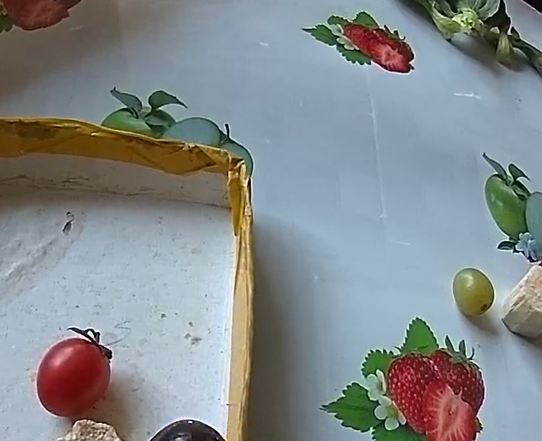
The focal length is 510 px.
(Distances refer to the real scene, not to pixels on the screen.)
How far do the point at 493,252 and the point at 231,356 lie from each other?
0.639ft

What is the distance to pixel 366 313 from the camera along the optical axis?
0.263 meters

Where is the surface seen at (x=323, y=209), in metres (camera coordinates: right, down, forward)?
(0.031, -0.007, 0.296)

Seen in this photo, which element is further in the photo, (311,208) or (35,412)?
(311,208)

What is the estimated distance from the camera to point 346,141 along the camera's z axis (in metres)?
0.325

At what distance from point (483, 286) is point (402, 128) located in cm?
12.5

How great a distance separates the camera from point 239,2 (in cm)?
36.6

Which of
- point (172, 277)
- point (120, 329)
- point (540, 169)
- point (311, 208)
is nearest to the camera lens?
point (120, 329)

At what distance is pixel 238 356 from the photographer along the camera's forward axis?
201mm

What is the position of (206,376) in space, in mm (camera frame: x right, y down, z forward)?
(-28, 69, 218)

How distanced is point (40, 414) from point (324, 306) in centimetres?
14.9

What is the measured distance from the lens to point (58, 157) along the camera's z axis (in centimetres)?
25.7

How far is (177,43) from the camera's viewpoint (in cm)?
33.5

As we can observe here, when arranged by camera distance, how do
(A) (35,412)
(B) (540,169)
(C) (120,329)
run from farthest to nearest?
(B) (540,169) → (C) (120,329) → (A) (35,412)

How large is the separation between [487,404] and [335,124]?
0.630 ft

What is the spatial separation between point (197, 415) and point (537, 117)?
1.310ft

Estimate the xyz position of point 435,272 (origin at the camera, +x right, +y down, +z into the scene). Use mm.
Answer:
(98, 26, 291)

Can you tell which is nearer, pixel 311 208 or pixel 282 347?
pixel 282 347

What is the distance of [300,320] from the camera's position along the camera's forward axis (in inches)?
9.89

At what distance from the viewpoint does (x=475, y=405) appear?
24.4 centimetres

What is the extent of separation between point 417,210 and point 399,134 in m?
0.059

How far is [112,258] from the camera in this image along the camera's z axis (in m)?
0.248

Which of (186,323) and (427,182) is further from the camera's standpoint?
(427,182)
